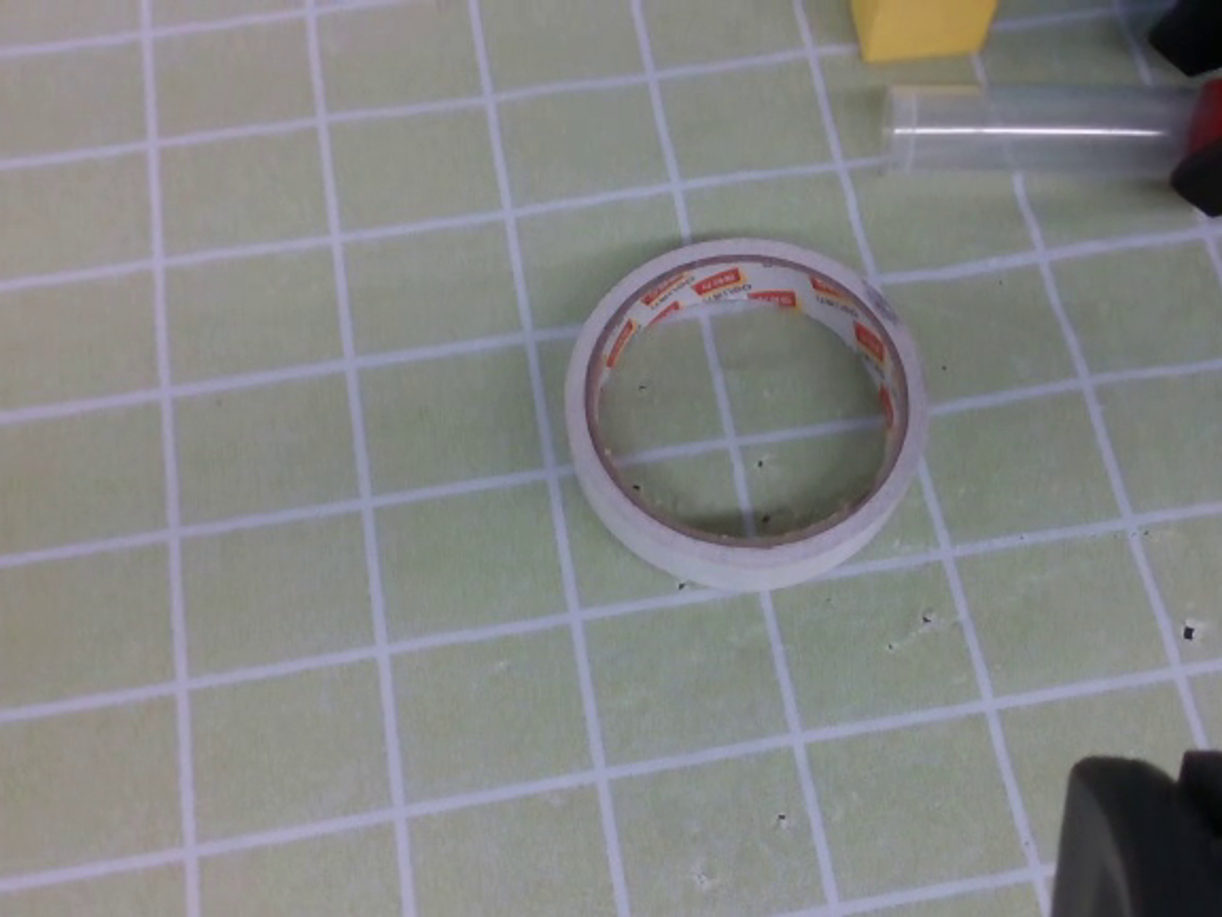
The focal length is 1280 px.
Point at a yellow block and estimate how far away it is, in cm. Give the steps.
Pixel: (921, 32)
Edge pixels: (858, 30), (987, 30)
Apparent size = 987 - 858 = 129 px
Physical size ≈ 4.2 cm
Depth = focal length * physical size / apparent size = 1280 * 4.2 / 129 = 41.7 cm
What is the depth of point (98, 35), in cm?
43.2
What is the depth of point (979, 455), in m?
0.380
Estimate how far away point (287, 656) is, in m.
0.347
